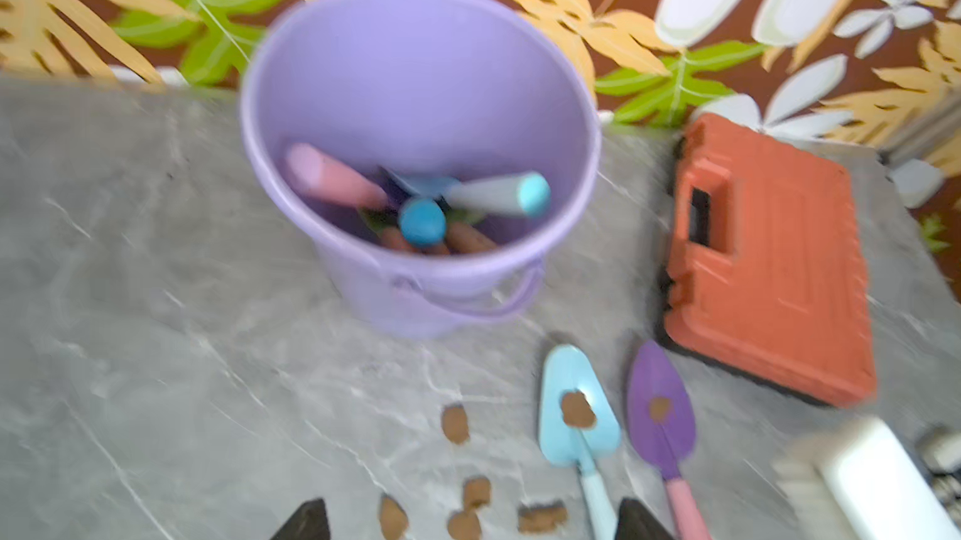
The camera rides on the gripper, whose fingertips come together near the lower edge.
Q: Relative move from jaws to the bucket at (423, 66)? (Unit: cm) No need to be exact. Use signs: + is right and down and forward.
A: -3, -8, 29
